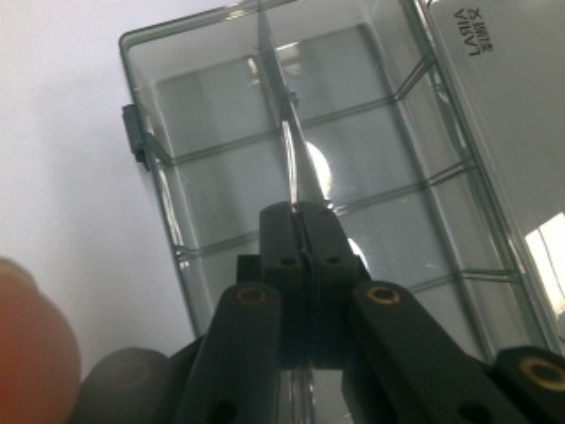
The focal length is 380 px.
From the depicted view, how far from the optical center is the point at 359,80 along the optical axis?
0.669 feet

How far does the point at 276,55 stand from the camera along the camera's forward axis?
0.657 feet

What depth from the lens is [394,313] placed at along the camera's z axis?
0.228 feet

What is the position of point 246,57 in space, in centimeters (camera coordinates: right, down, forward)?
(-2.0, -8.2, 20.3)

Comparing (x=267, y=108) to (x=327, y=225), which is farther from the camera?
(x=267, y=108)

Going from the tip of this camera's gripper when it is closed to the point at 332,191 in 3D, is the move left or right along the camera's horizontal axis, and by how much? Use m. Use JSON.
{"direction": "right", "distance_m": 0.023}

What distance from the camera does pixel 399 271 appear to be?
0.631ft

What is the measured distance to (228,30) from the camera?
0.600ft

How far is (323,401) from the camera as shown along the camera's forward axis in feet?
0.596

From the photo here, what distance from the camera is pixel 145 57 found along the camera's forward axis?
0.662ft

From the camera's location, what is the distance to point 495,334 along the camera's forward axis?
7.43 inches

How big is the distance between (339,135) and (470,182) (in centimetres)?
6.5

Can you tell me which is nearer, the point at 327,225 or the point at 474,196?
the point at 327,225

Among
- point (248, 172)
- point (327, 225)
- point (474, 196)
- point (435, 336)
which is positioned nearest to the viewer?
point (435, 336)

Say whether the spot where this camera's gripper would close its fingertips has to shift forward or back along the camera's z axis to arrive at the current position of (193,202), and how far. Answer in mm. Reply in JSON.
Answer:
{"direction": "forward", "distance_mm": 81}

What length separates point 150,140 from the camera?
159mm

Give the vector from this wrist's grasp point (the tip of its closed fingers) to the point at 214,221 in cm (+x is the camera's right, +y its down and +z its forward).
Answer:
(-3.7, -0.4, 8.0)

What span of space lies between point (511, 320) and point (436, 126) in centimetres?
9.4

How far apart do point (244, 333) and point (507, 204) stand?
16.7cm

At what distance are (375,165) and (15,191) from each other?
0.187 metres

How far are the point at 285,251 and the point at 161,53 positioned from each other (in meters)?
0.164

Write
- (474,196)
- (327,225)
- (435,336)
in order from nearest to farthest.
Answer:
(435,336), (327,225), (474,196)

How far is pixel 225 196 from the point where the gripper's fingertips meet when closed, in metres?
0.089

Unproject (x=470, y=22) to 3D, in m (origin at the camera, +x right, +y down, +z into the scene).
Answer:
(0.092, -0.093, 0.193)

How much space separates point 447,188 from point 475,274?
4.3 centimetres

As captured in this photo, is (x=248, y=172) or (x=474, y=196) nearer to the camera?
(x=474, y=196)

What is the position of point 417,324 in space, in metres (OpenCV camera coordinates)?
(0.023, 0.019, 0.066)
